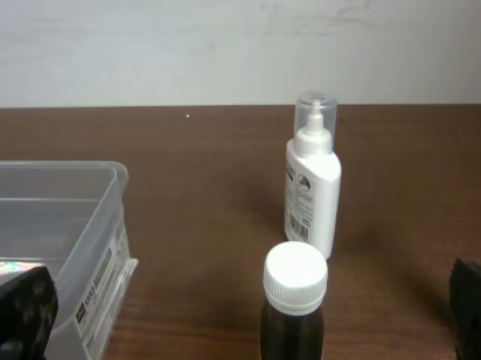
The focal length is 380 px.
Input: Would the bottle near 314,167 survive a crop that discards the right half of the image?
[A] yes [B] no
Output: B
Input: Compared with the white cap near 295,270, does the bottle near 314,167 have more room between it and the photo's bottom edge?
[A] no [B] yes
Output: B
Input: Cutting a taut straight cable from the camera to each object, which object, the white cap near 295,270 or the bottle near 314,167, gets the longer cable?
[A] the white cap [B] the bottle
Output: B
